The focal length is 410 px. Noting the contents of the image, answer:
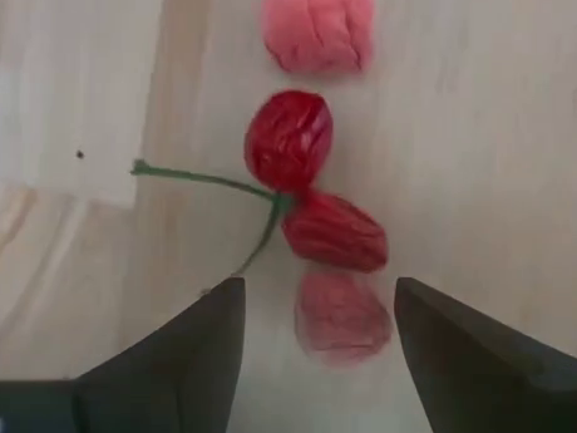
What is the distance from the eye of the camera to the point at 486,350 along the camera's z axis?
0.221ft

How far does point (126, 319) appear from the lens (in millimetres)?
128

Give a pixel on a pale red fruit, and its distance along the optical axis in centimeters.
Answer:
(343,315), 10.8 centimeters

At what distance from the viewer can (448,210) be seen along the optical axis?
0.380 ft

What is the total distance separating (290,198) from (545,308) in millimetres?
81

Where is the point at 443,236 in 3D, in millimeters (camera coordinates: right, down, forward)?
(44, 6, 117)

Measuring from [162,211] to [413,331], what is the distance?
7.8cm

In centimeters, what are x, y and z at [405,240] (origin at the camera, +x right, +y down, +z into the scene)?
(3.4, 0.7, 11.8)

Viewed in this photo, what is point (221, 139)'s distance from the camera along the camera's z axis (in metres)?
0.118

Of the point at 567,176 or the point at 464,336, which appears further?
the point at 567,176

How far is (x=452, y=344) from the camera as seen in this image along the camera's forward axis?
0.078m

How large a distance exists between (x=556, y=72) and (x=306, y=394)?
11.7 cm

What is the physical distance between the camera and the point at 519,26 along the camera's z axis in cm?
10.8

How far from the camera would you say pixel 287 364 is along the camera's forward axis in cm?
12.6

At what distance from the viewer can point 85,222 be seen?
0.408 feet

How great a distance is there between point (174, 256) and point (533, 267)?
0.345 feet

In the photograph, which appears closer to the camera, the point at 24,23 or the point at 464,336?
the point at 464,336

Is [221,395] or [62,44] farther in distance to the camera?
[62,44]
